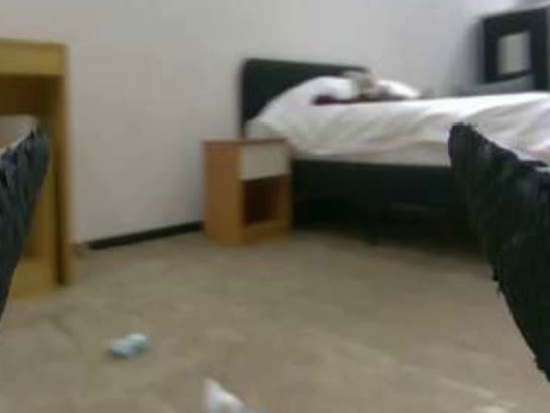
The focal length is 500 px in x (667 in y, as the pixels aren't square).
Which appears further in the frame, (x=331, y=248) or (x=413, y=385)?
(x=331, y=248)

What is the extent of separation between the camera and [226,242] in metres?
2.62

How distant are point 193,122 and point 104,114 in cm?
57.8

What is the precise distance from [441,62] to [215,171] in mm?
3124

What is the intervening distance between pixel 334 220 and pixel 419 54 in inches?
82.96

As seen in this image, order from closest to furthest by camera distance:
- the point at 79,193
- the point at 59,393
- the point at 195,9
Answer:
the point at 59,393
the point at 79,193
the point at 195,9

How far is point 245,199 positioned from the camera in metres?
2.65

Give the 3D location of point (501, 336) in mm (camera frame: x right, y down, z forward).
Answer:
(644, 274, 1540)

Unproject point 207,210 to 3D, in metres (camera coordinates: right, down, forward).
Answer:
(-0.377, 0.008, 2.695)

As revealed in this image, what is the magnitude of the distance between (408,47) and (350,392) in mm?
3737

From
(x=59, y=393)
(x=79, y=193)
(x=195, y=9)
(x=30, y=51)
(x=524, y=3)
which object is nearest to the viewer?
(x=59, y=393)

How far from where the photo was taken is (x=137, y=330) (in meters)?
1.56

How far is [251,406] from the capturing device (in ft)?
3.82

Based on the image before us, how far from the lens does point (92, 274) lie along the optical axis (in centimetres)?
213.4

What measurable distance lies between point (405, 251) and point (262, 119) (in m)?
1.01

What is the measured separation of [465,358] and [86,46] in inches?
78.54

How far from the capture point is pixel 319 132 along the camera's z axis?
2716mm

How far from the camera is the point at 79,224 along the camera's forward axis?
7.933 feet

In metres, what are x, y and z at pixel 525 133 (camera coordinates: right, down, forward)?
(0.956, -0.222, 2.024)

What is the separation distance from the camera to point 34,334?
4.997ft

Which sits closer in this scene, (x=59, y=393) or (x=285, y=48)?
(x=59, y=393)

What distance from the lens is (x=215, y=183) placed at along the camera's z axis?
2642mm

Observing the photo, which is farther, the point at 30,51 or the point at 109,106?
the point at 109,106
